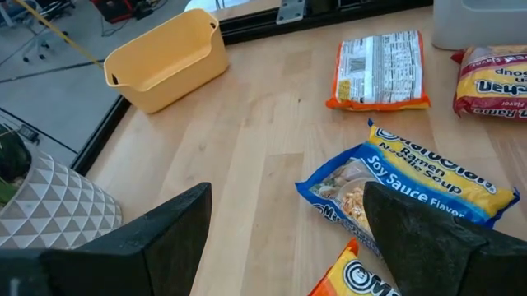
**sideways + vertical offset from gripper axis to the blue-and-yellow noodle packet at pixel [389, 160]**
right by 91 mm / down by 28 mm

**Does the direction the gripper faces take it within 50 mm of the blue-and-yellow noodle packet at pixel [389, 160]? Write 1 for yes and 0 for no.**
0

